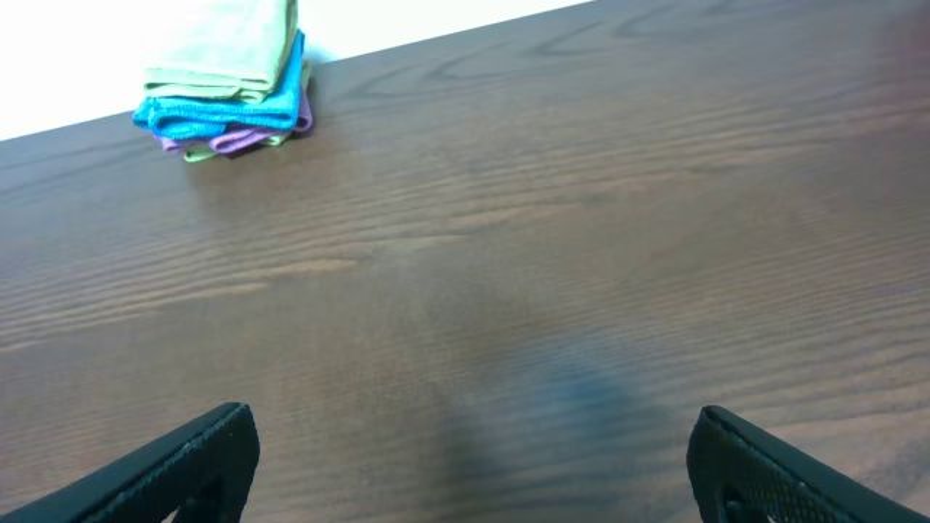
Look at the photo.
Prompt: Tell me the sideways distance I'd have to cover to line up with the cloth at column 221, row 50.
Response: Left 0.204m

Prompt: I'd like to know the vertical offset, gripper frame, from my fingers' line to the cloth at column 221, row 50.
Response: Up 0.060m

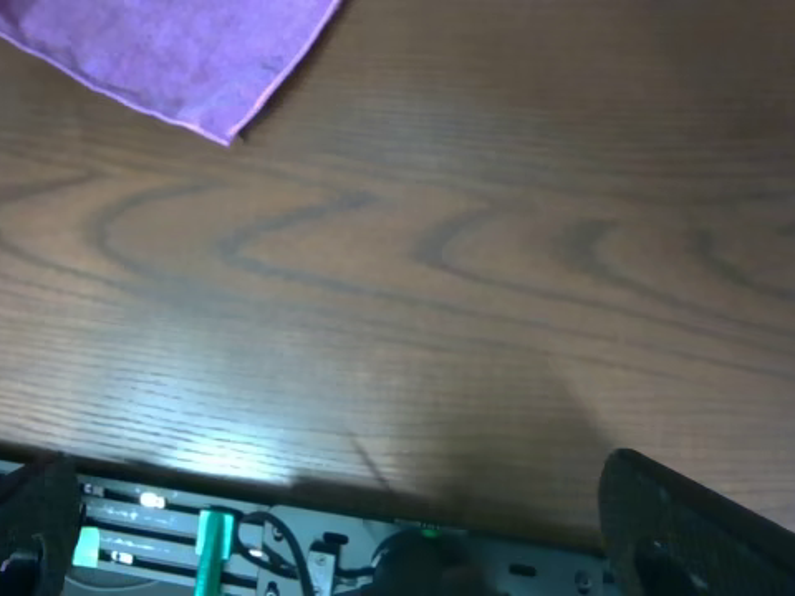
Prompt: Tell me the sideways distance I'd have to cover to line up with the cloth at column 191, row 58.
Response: Left 0.103m

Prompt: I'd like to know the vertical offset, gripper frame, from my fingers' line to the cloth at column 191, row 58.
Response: Up 0.066m

